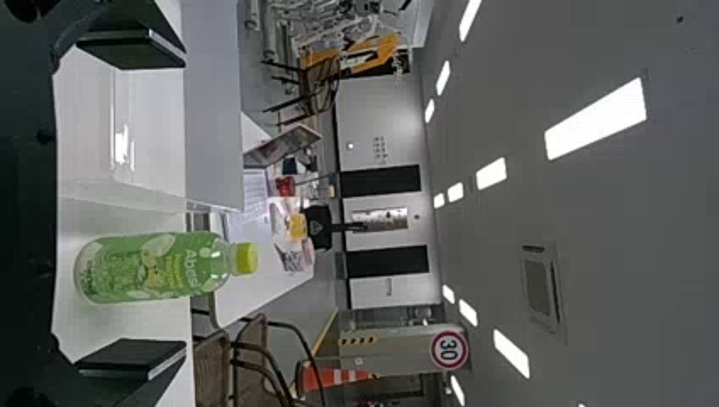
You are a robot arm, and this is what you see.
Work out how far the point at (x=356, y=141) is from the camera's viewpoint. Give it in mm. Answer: 7793 mm
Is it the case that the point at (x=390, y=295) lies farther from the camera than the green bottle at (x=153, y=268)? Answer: yes
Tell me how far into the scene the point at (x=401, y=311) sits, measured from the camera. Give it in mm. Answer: 7689 mm
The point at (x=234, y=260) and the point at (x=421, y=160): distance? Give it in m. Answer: 7.703 m
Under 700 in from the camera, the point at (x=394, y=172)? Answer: yes
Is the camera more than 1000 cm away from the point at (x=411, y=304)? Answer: no
